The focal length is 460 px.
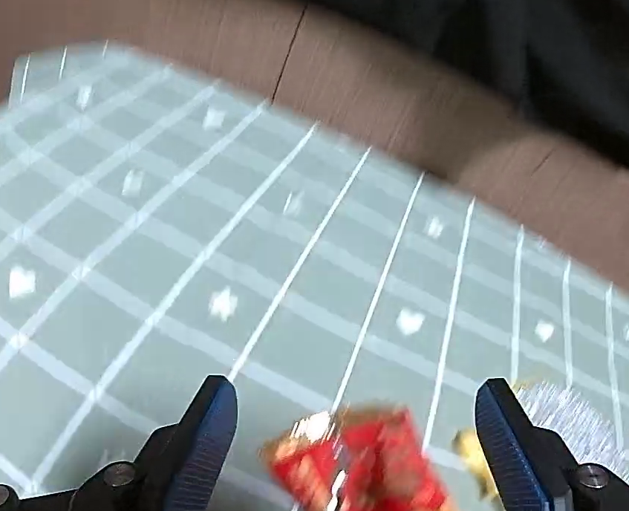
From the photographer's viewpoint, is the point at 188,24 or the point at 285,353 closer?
the point at 285,353

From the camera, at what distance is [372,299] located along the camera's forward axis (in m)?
0.258

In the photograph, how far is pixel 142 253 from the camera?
22.9 cm

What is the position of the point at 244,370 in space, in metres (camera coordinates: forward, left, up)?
(0.201, 0.032, -0.052)

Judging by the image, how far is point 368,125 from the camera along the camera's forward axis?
0.361m

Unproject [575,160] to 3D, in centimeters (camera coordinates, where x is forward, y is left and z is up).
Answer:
(31.7, -20.8, 7.8)

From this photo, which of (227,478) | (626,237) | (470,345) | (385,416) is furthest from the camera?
(626,237)

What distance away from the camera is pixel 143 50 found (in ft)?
1.238

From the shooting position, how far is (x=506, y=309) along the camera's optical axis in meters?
0.288

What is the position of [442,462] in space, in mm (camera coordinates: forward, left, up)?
(196, -59, -99)

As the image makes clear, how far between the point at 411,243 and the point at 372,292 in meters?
0.061

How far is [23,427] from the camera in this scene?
0.147 metres

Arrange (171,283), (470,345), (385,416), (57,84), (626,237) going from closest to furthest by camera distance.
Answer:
(385,416) < (171,283) < (470,345) < (57,84) < (626,237)

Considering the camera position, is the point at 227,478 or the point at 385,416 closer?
the point at 227,478

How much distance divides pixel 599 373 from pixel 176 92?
1.278ft

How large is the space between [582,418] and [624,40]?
10.15 inches

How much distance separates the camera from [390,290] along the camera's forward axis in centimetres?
26.8

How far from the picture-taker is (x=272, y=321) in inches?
8.91

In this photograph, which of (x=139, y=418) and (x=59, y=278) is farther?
(x=59, y=278)

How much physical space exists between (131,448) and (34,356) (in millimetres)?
60

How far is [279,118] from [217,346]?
219mm

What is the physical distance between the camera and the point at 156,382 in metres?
0.183

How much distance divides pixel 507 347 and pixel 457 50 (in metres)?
0.206
